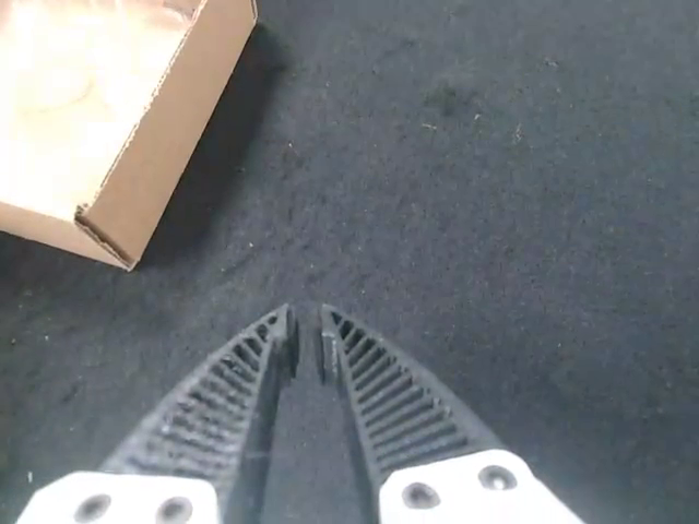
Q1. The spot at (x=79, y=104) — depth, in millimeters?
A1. The spot at (x=79, y=104) sits about 241mm away.

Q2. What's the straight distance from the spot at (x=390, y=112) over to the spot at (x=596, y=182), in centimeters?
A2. Around 10.3cm.

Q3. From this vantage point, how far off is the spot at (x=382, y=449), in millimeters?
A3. The depth is 88mm.

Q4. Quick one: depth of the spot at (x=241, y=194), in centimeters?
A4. It's 23.2cm away.

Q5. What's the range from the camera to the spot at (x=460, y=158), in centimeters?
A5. The spot at (x=460, y=158) sits about 23.7cm away.

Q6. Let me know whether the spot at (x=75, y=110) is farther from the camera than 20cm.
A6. Yes

